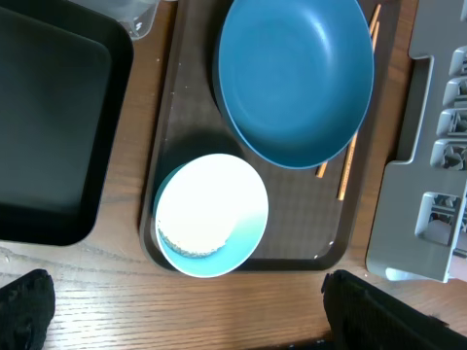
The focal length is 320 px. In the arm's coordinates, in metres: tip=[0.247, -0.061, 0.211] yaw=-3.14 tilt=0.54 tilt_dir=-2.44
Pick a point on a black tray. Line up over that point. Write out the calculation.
Black tray: at (3, 71)
Where the gripper would land: (88, 186)
Gap right in the picture ≈ -0.063 m
Gap up in the picture ≈ 0.096 m
Picture right, in the arm's axes = (cos(yaw), sin(yaw)) = (cos(-3.14), sin(-3.14)) = (-1.000, -0.002)
Picture up, in the arm's axes = (-sin(yaw), cos(yaw)) = (0.002, -1.000)
Move = gap right * picture right + gap up * picture up = -0.063 * (-1.000, -0.002) + 0.096 * (0.002, -1.000) = (0.063, -0.096) m
New position = tip + move = (0.247, -0.061) + (0.063, -0.096) = (0.310, -0.157) m
Length of the move = sqrt(0.063^2 + (-0.096)^2) = 0.115 m
Lined up before the move (within 0.02 m)? 0.115 >= 0.02, so no
